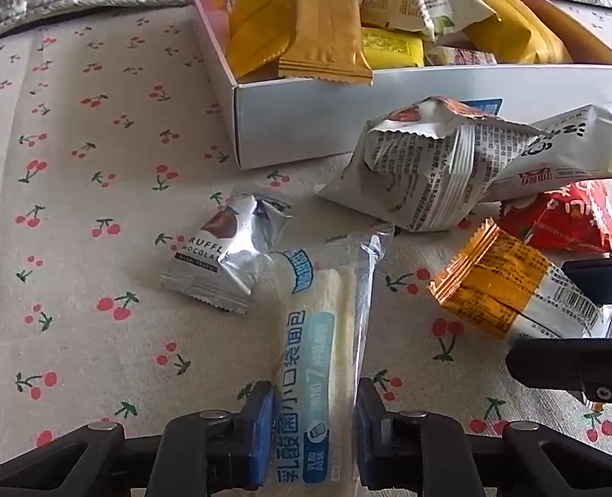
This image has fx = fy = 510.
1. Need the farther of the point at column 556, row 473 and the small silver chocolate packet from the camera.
The small silver chocolate packet.
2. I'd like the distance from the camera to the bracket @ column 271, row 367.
Not visible.
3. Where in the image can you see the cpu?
Not in the image.
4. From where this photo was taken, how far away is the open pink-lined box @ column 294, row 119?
8.8 inches.
